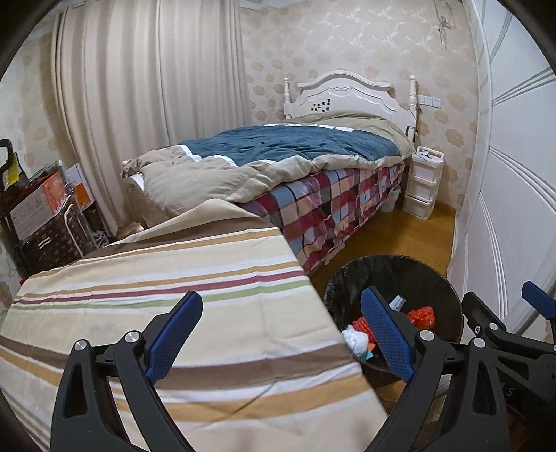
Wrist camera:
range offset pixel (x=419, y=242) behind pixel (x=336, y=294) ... 970mm
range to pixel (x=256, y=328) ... 222mm
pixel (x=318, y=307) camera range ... 242mm
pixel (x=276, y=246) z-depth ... 349mm
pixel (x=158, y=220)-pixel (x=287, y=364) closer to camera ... pixel (x=287, y=364)
